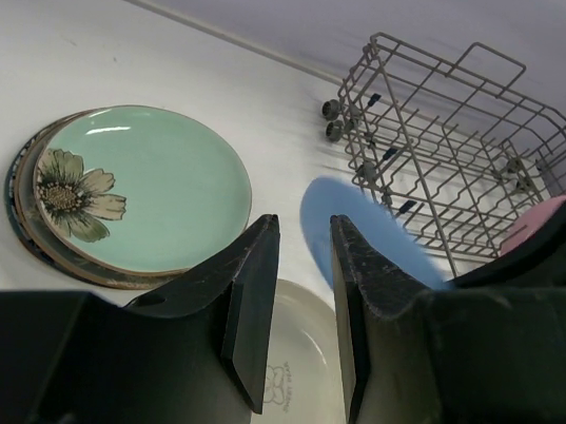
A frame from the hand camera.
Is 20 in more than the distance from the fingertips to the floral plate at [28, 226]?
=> yep
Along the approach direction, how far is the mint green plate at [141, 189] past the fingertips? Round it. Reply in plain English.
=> Estimated 7 in.
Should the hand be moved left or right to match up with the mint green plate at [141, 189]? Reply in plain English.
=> For the mint green plate at [141, 189], it's left.
